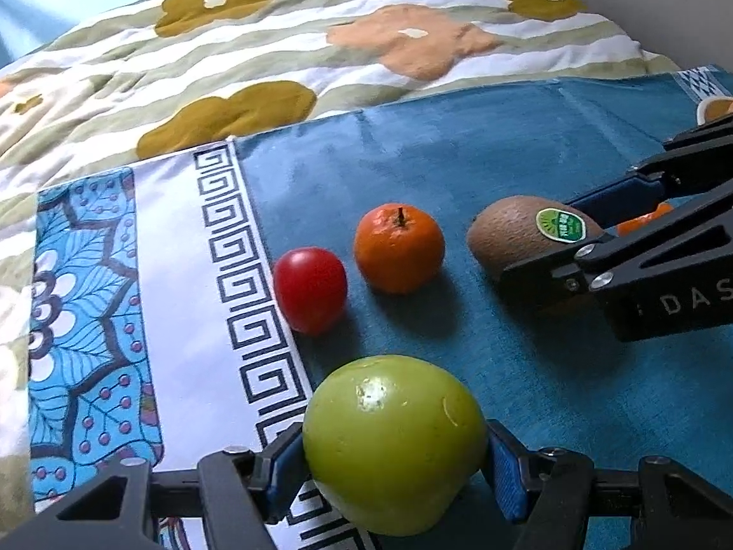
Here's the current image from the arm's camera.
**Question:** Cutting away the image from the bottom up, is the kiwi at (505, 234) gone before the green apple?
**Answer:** No.

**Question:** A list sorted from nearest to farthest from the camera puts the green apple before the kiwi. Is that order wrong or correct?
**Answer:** Correct.

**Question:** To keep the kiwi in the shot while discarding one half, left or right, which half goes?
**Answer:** Left.

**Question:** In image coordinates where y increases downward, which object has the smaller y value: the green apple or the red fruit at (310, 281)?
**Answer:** The red fruit.

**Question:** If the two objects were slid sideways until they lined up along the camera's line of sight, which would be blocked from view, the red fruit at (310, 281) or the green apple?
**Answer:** The red fruit.

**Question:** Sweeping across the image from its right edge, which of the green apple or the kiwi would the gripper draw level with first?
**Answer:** The kiwi.

